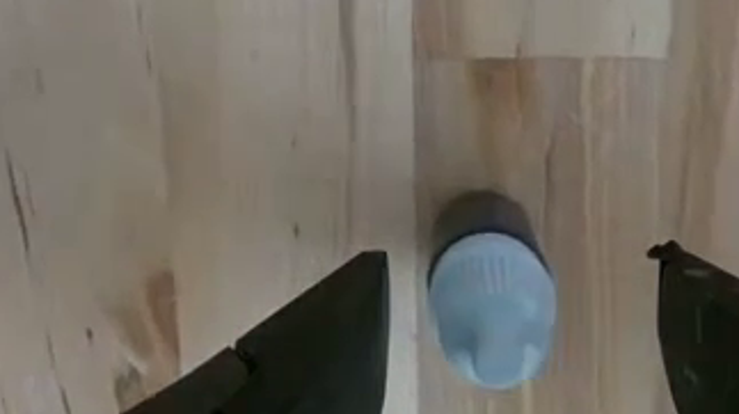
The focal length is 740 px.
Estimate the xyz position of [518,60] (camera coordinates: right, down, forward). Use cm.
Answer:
(2.6, -2.5, 12.4)

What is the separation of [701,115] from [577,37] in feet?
0.08

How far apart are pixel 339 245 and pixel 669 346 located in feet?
0.20

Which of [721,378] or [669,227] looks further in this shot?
[669,227]

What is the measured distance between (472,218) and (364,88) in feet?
0.10

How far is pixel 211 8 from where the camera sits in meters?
0.13

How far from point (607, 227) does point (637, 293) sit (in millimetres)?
14

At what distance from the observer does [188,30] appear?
0.425 feet

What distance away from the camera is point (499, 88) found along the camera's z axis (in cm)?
12.5

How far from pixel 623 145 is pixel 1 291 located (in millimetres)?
116

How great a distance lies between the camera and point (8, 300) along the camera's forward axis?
0.14 meters

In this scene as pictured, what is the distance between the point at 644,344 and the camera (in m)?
0.13

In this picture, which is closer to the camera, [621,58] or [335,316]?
[335,316]

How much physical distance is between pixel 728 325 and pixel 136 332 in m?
0.10

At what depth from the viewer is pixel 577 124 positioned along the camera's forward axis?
125 mm

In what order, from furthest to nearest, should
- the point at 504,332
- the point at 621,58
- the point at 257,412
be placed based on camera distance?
the point at 621,58 → the point at 504,332 → the point at 257,412

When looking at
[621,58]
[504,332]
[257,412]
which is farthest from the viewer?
[621,58]

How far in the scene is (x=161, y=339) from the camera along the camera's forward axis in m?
0.14

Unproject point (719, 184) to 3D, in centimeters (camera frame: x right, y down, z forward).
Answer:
(6.2, -0.4, 12.5)

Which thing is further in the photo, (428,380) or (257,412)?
(428,380)

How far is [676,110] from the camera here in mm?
123

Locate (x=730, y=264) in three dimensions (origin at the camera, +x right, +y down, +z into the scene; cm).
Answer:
(6.6, 1.0, 12.8)

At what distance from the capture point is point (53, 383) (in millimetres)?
148
